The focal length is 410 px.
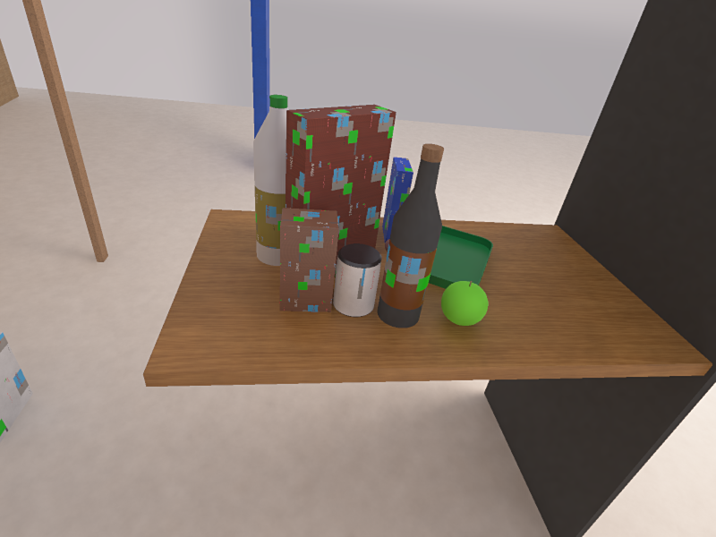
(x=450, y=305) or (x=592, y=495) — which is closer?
(x=450, y=305)

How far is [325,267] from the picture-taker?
2.158ft

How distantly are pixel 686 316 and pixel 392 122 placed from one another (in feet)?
2.141

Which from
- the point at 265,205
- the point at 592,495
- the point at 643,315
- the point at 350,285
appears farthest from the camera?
the point at 592,495

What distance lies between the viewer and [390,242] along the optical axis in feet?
2.097

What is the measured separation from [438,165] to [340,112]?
7.53 inches

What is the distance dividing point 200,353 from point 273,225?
0.274 metres

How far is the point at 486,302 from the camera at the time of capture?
27.21 inches

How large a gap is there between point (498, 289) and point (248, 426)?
927 mm

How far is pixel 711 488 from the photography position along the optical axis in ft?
4.293

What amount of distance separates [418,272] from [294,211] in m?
0.219

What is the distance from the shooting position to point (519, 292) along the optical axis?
2.727 feet

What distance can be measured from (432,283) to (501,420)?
84.2 cm

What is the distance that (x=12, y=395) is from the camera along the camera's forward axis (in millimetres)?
1225

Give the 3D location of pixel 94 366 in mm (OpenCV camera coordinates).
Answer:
(-936, 348, 1443)

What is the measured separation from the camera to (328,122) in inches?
24.16

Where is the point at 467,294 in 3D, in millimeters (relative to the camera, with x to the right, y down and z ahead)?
(184, 43, 681)

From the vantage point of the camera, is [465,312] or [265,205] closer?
[465,312]

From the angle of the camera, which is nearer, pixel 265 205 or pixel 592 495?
pixel 265 205

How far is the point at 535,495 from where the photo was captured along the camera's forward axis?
1203mm

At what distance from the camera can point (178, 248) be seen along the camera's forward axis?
2.135 metres

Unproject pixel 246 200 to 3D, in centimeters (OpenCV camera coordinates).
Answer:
(-74.4, -45.7, 271.2)

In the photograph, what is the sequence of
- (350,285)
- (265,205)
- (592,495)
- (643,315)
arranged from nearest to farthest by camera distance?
(350,285), (265,205), (643,315), (592,495)
